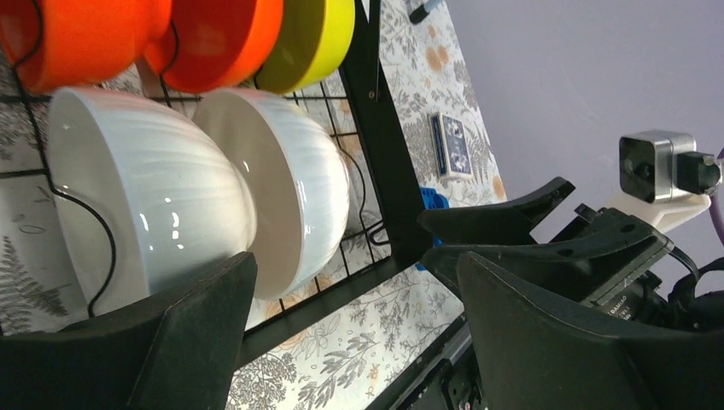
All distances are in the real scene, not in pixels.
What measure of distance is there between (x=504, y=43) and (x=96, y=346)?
27.65 inches

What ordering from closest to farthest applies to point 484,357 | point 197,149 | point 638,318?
point 484,357 < point 197,149 < point 638,318

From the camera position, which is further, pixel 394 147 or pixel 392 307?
pixel 392 307

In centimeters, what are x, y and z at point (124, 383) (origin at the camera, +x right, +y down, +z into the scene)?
(-4.4, 3.2, 6.6)

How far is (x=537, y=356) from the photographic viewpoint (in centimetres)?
8.3

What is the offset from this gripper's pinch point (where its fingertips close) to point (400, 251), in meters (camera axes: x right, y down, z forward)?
(0.038, 0.023, 0.209)

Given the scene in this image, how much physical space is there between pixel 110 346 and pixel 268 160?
0.389 ft

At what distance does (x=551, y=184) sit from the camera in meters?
0.293

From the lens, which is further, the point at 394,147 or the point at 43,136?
the point at 394,147

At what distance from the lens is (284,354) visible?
283 mm

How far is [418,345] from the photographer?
1.305 ft

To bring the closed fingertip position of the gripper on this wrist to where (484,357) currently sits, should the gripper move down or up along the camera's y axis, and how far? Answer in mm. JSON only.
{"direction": "down", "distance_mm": 29}

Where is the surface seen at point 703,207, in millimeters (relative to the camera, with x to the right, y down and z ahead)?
(204, -1, 218)

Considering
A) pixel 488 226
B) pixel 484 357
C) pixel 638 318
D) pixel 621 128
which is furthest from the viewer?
pixel 621 128

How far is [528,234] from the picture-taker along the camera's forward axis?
291mm

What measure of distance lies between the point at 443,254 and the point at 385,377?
19.2 centimetres

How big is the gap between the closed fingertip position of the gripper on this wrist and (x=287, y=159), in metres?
0.054

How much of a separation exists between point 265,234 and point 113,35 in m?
0.111

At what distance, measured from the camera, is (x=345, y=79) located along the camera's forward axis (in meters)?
0.357

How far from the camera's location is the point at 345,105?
39.0 cm

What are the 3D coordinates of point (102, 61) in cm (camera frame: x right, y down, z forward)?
(-11.9, -6.7, 16.4)

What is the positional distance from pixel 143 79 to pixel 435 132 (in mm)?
356

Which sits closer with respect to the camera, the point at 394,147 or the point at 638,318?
the point at 638,318

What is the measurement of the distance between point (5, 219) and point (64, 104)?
0.093m

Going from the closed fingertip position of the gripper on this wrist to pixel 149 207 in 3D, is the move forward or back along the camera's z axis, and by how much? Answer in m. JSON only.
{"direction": "back", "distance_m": 0.029}

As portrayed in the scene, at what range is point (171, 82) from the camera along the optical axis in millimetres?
237

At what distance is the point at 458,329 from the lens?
459 millimetres
